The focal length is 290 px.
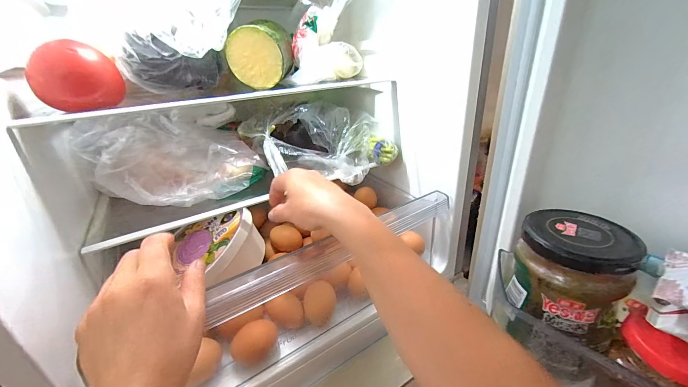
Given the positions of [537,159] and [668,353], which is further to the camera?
[537,159]

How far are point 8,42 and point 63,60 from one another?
72 mm

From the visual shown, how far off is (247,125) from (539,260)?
0.417 m

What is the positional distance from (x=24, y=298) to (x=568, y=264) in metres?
0.413

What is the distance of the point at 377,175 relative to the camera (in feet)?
1.812

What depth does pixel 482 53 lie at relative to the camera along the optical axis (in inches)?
14.00

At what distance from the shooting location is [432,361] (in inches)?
8.92

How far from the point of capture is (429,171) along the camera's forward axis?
455 mm

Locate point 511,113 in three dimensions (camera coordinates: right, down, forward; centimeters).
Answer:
(18.5, -8.9, 31.9)

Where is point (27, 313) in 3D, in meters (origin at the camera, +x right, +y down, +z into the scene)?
(-0.230, 0.087, 0.210)

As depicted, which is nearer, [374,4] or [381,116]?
[374,4]

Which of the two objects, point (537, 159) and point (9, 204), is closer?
point (9, 204)

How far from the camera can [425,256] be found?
19.30 inches

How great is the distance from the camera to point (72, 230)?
0.309 meters

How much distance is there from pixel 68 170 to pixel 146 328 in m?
0.281

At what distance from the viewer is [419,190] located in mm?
479

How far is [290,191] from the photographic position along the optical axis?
312 millimetres

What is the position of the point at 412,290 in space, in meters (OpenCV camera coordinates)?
(0.057, 0.080, 0.241)

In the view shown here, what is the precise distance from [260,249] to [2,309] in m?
0.263

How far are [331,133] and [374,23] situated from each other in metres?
0.183

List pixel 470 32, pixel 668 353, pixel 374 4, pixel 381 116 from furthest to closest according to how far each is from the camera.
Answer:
1. pixel 381 116
2. pixel 374 4
3. pixel 470 32
4. pixel 668 353

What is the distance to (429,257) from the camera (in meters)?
0.488

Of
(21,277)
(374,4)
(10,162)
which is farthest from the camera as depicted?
(374,4)
